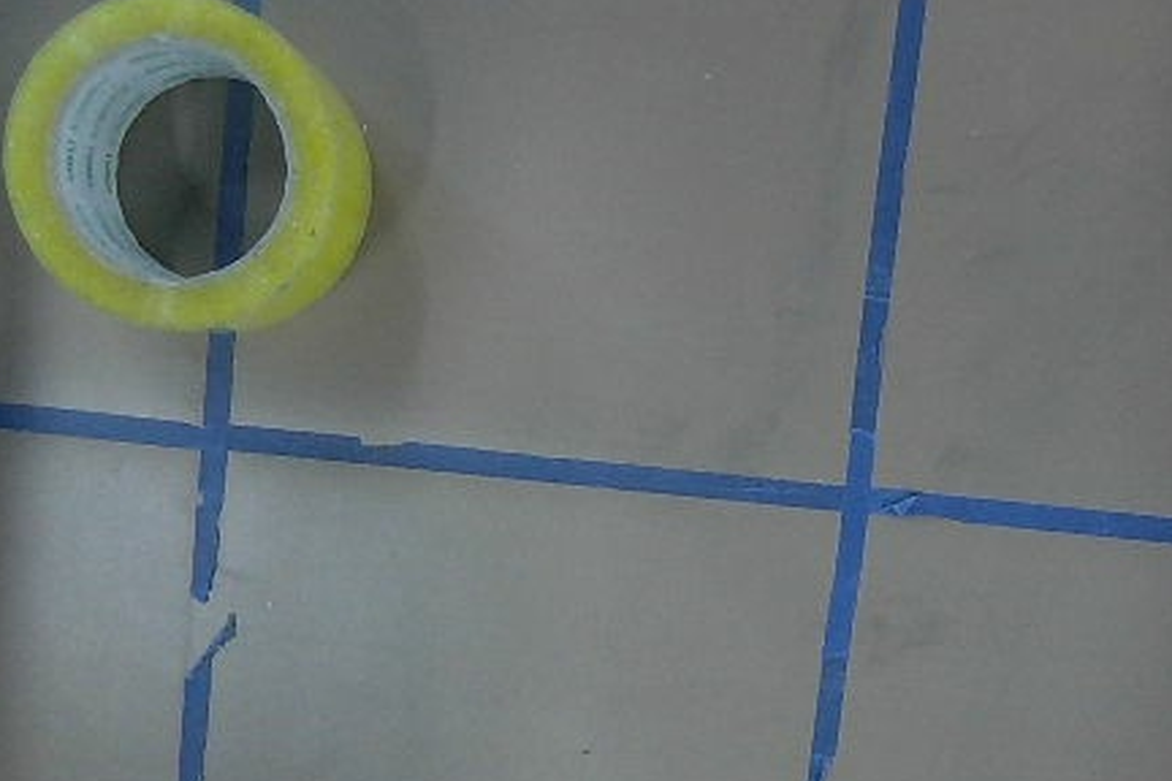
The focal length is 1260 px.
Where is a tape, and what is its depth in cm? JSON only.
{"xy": [145, 44], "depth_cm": 42.2}
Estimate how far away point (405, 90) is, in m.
0.468
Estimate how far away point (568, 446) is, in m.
0.482
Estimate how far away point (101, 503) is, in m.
0.480
